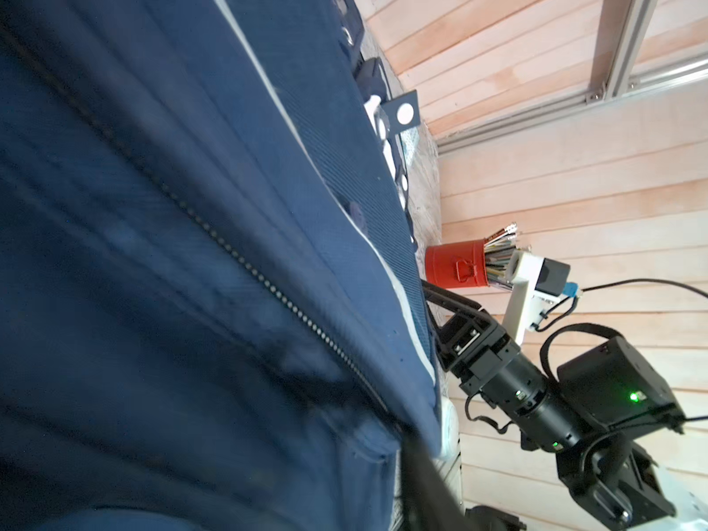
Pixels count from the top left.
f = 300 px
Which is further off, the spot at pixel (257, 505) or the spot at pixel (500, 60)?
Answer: the spot at pixel (500, 60)
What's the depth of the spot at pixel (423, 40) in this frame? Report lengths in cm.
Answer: approximately 56.0 centimeters
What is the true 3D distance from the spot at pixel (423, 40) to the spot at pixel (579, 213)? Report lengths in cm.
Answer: approximately 49.8 centimeters
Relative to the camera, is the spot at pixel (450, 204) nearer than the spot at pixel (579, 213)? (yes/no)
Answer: no
